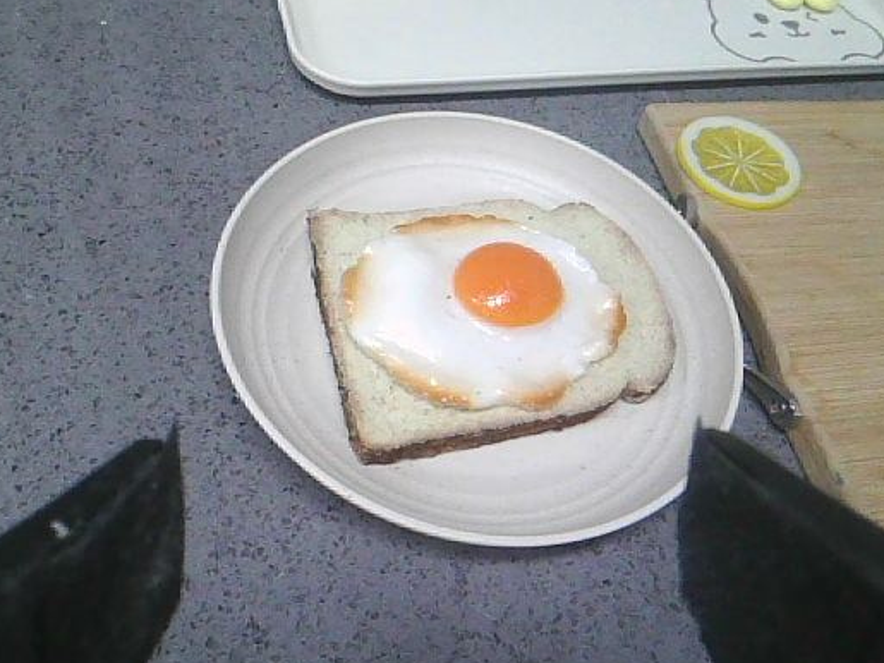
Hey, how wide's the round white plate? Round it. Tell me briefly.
20cm
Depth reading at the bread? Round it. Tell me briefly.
I'd estimate 28cm.
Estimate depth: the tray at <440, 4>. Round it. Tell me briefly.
It's 48cm away.
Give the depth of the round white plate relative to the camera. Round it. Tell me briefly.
29cm or so.
